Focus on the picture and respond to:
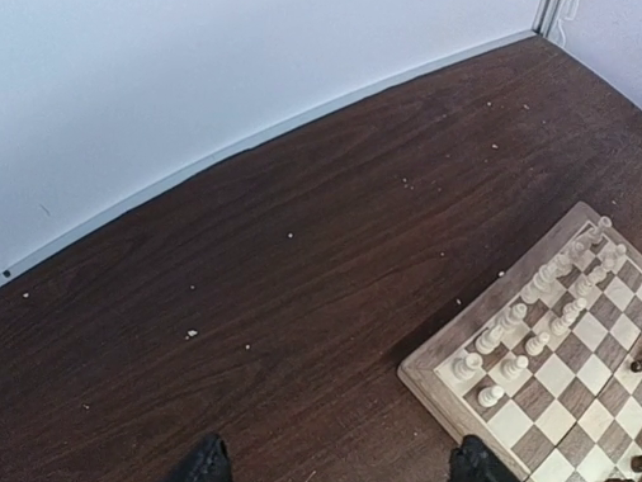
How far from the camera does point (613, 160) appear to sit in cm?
48.8

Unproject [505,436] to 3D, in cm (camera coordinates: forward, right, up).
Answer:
(29.6, 14.6, -15.7)

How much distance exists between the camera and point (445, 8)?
0.546 m

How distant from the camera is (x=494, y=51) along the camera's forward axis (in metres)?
0.622

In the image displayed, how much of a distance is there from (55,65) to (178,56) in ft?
0.417

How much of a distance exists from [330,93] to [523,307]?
0.379 m

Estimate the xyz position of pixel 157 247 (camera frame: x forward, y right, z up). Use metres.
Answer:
(0.430, -0.172, -0.008)

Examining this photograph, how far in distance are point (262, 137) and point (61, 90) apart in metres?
0.246

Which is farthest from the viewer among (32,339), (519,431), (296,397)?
(32,339)

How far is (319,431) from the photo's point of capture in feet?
1.083

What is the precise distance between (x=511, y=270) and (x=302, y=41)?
34.6 cm

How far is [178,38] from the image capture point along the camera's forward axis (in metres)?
0.380

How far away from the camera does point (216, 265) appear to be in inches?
16.40

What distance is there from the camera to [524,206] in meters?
0.448

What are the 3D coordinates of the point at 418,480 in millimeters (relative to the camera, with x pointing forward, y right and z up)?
(305, 77, -194)

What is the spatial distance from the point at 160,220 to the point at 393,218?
253 millimetres

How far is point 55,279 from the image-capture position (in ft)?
1.348

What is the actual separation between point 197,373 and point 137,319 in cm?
8.5

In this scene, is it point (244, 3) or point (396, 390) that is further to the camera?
point (244, 3)

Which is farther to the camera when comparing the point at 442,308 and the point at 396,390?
the point at 442,308

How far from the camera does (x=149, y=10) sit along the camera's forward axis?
0.341m

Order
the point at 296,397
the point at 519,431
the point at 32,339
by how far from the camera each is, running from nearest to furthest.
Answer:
the point at 519,431
the point at 296,397
the point at 32,339

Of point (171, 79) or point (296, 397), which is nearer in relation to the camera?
point (296, 397)
